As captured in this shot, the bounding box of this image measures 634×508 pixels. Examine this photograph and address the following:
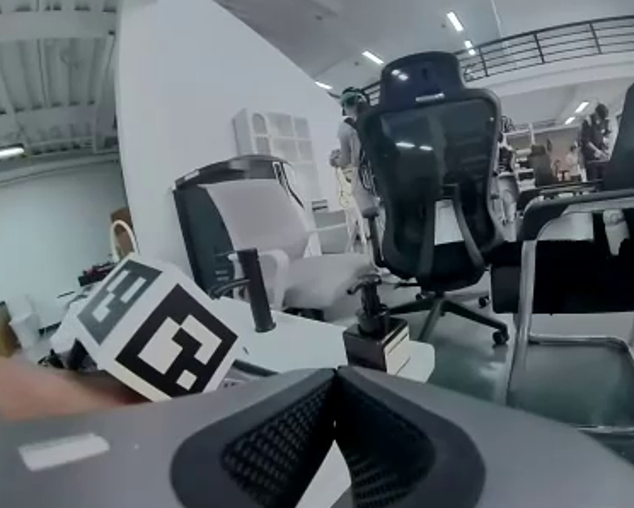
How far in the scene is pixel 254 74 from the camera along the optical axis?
2679 millimetres

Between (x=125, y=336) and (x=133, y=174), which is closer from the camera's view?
(x=125, y=336)

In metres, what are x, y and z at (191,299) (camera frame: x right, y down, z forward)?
(-0.069, 0.025, 0.134)

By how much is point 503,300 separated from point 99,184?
5153 mm

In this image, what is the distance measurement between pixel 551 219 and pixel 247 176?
4.171 ft

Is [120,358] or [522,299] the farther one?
[522,299]

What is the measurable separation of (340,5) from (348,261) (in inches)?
251.88

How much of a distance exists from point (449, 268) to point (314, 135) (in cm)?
311.4

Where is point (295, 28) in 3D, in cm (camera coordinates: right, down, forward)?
(-60.0, -542.1, 493.4)

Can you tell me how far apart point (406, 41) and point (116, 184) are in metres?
6.978

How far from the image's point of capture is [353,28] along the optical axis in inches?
190.70

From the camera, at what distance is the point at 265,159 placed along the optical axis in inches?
54.87

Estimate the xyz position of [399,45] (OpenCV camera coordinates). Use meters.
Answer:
(1.990, -5.191, 5.059)

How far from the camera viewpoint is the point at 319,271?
1010 mm

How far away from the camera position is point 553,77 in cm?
281.2

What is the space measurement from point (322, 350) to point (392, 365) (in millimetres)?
142

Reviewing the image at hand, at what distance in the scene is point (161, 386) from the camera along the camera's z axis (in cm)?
11.4

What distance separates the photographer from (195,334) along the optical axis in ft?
0.436

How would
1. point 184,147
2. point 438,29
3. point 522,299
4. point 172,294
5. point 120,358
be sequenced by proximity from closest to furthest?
point 120,358, point 172,294, point 522,299, point 184,147, point 438,29

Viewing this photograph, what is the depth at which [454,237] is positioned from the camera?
807mm

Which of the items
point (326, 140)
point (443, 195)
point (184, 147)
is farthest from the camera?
point (326, 140)

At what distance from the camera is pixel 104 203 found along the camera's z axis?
355.9 cm

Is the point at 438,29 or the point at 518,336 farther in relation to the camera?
the point at 438,29
